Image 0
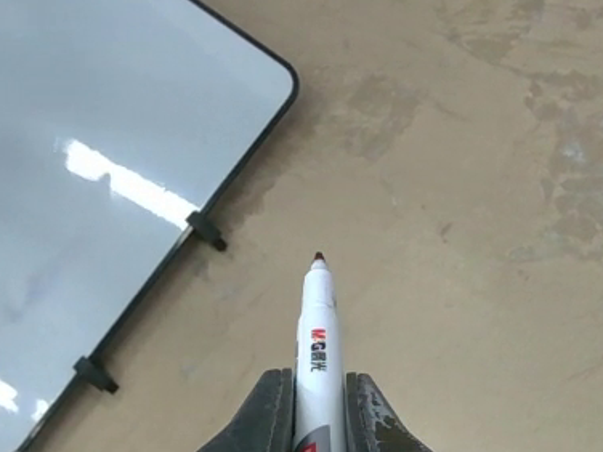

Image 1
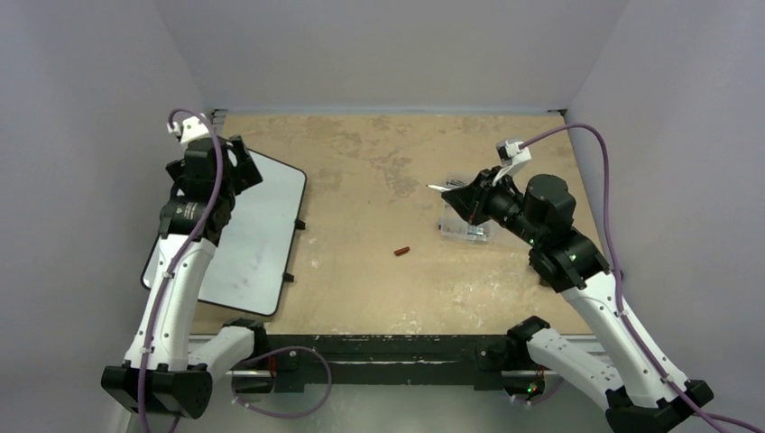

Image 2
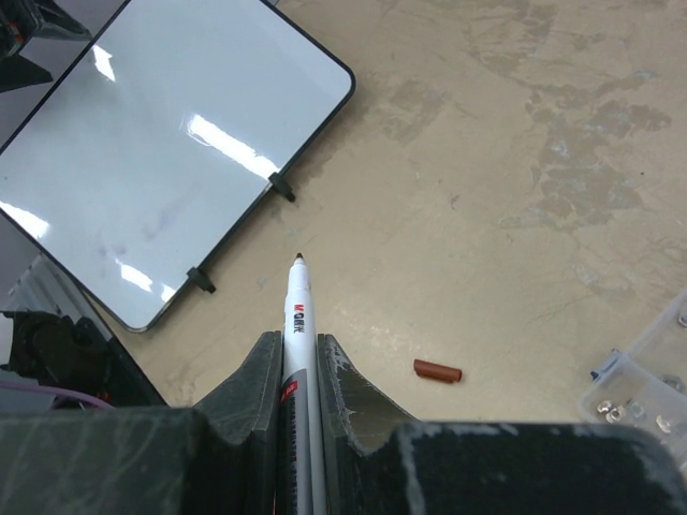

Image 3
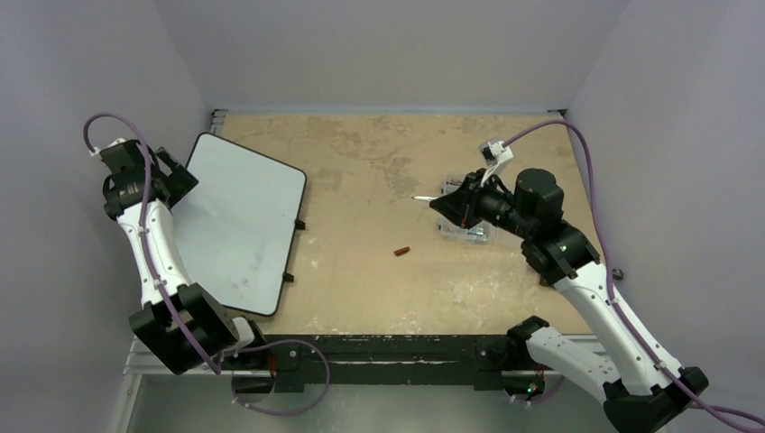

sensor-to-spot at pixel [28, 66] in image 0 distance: 0.621 m
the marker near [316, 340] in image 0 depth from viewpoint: 0.144 m
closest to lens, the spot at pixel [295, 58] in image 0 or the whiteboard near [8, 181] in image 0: the whiteboard near [8, 181] in image 0
